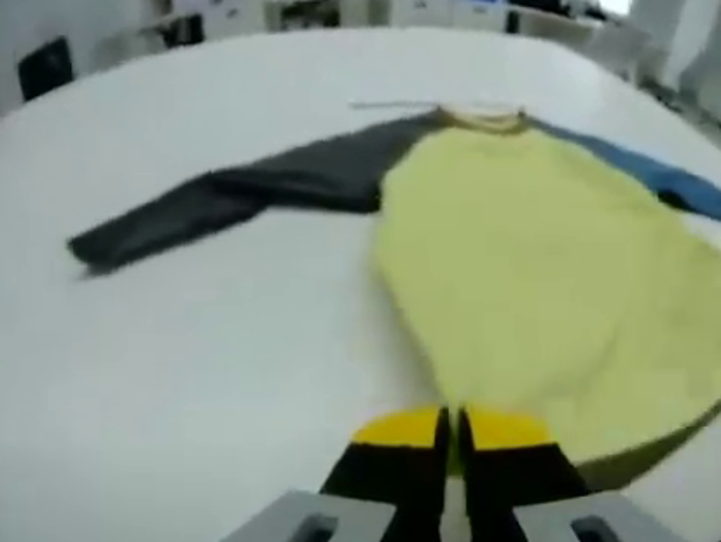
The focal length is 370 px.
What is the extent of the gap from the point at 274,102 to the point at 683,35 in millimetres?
4312

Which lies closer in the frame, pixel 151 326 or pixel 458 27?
pixel 151 326

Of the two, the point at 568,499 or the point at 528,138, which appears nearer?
the point at 568,499

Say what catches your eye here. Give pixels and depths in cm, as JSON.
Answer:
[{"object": "thin pale strip", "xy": [402, 105], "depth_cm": 47.1}, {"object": "white round table", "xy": [138, 364], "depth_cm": 21.1}, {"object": "blue sleeve", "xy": [679, 186], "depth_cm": 34.1}, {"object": "grey sleeve", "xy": [226, 198], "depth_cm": 31.2}]

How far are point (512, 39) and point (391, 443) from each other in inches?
46.33

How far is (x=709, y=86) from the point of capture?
7.506 feet

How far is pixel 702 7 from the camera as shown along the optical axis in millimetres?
1846

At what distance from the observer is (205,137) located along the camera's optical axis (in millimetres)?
422

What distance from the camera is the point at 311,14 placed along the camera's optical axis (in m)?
3.845

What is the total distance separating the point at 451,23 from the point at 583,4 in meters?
2.442

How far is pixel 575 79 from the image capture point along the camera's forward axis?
63.9cm

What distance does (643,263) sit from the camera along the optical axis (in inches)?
9.35

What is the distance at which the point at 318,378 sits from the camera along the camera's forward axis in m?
0.207

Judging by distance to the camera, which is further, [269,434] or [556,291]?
[556,291]

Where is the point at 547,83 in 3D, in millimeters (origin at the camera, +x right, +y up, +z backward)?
(345, 367, -586)

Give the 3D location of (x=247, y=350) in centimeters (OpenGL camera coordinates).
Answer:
(-7.2, -4.8, -22.0)

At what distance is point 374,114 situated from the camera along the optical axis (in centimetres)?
44.6

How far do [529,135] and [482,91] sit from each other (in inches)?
7.11
